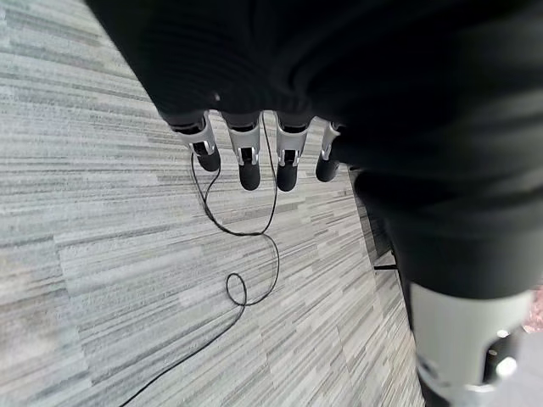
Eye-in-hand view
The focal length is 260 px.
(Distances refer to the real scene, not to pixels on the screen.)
(1) Kindly provide the distance between point 263,273 and point 204,248.
Solution: 25.0 cm
(2) Pick the farther one: point 310,272 or point 263,273.
Solution: point 310,272
(3) What's the distance from my viewpoint to point 129,137?
Solution: 64.6 cm
(4) please estimate depth for point 65,61
Solution: 56.8 cm
(5) Tell me how far into the scene point 321,362 sits, measured from the camera.
Solution: 109.5 cm
